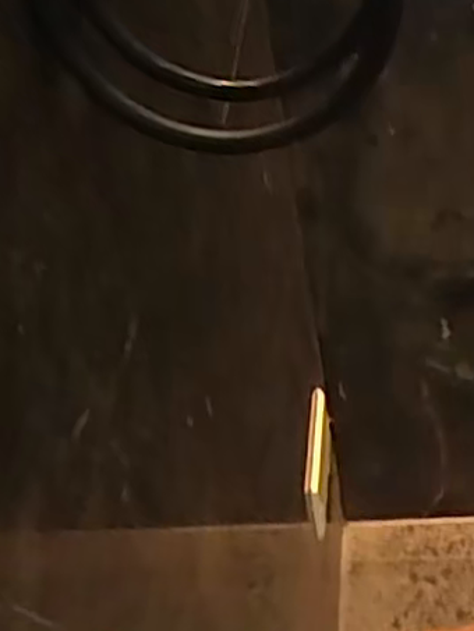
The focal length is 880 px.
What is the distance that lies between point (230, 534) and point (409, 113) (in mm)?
731

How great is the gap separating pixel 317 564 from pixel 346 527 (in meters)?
0.07

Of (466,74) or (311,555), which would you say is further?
(311,555)

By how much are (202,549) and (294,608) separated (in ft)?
0.54

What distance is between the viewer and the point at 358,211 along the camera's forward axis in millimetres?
1065

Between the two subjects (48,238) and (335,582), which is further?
(335,582)

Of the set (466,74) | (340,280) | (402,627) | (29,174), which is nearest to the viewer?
(29,174)

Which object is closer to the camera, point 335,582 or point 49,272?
point 49,272

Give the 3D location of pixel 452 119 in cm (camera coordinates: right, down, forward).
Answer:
(25.0, -22.9, 99.7)

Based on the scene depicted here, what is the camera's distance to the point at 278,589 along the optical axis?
4.476ft

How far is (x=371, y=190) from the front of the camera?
41.43 inches

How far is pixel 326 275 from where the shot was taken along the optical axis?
3.701 feet

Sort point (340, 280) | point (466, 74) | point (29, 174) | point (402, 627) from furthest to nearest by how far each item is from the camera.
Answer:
point (402, 627)
point (340, 280)
point (466, 74)
point (29, 174)

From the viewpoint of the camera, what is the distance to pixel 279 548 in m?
1.40

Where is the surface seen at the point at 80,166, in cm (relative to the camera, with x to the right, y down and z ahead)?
(-6.6, -6.4, 38.1)

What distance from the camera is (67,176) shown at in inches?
14.30

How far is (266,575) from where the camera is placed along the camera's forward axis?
4.513 feet

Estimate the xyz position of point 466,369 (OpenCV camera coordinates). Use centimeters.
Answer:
(32.5, 7.7, 123.0)

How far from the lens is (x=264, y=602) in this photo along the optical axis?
1349 millimetres

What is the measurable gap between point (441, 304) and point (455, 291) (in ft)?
0.10

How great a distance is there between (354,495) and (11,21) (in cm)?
116.2

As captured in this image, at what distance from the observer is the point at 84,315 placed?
0.38 meters

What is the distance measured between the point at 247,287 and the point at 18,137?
47.0 centimetres
